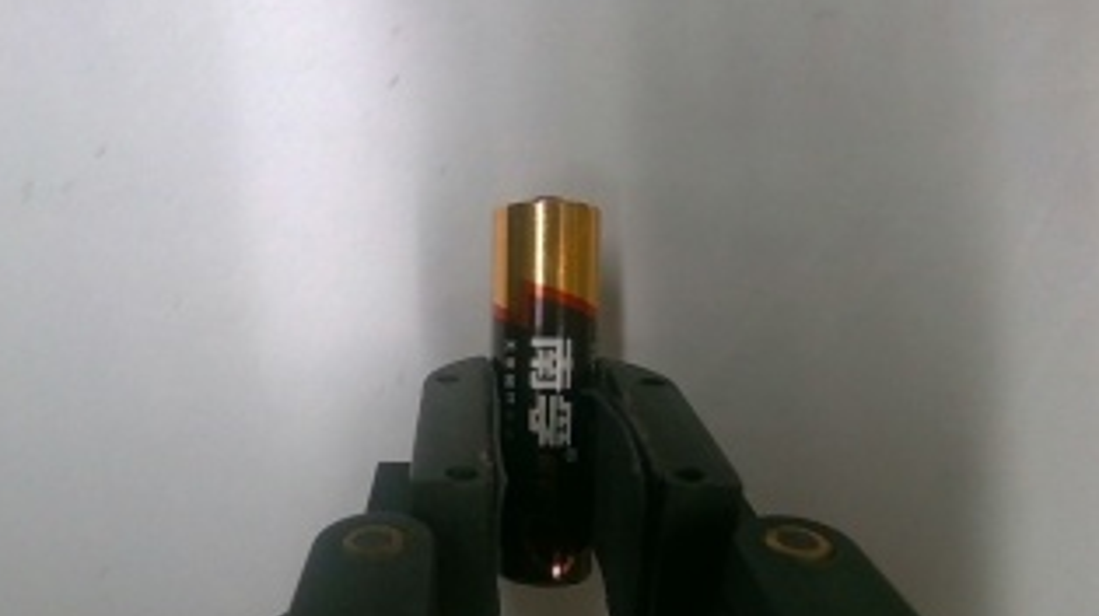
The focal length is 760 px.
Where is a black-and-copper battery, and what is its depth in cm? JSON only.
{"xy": [547, 229], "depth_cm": 8.1}
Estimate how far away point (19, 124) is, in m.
0.116
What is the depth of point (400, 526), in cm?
7.5
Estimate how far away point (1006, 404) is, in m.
0.128
